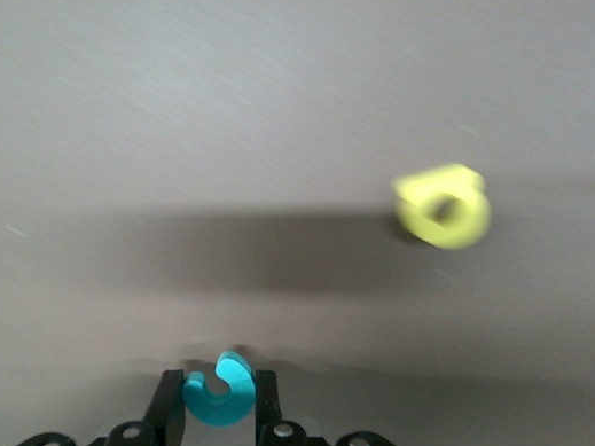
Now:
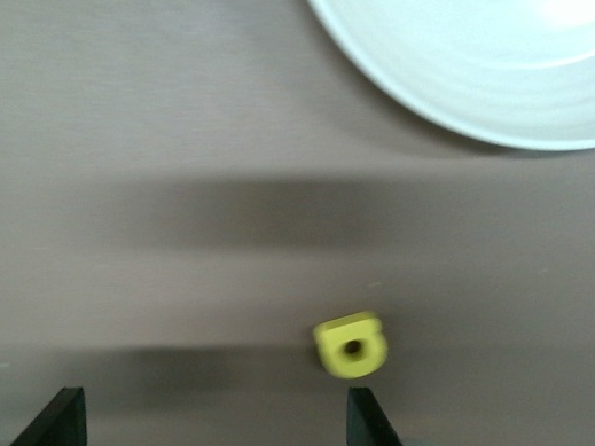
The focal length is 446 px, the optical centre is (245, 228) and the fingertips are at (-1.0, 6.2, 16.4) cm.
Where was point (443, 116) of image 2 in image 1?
out of view
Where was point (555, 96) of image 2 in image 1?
out of view
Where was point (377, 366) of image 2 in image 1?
[481, 235]
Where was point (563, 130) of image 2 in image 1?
out of view
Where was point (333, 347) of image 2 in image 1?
[419, 208]
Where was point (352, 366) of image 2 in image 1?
[449, 234]
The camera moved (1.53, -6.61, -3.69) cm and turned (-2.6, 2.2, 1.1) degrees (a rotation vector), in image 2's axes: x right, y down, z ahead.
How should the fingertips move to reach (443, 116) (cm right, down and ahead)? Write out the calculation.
In image 1: out of view, so can't triangulate
Estimated depth ≈ 15.0 cm
Right of the camera = (x − centre x) × depth / focal length = (443 − 245) × 15.0 / 446 = 6.7 cm
Down from the camera = (y − centre y) × depth / focal length = (116 − 228) × 15.0 / 446 = -3.8 cm
Offset = (right, down, depth) − fingertips = (6.7, -3.8, 15.0) − (-1.0, 6.2, 16.4) = (7.7, -10.0, -1.4) cm
If I closed now, would that point be between the fingertips? no
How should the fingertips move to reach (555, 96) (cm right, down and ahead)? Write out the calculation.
In image 1: out of view, so can't triangulate
Estimated depth ≈ 16.1 cm
Right of the camera = (x − centre x) × depth / focal length = (555 − 245) × 16.1 / 446 = 11.2 cm
Down from the camera = (y − centre y) × depth / focal length = (96 − 228) × 16.1 / 446 = -4.8 cm
Offset = (right, down, depth) − fingertips = (11.2, -4.8, 16.1) − (-1.0, 6.2, 16.4) = (12.2, -11.0, -0.3) cm
If I closed now, would that point be between the fingertips? no
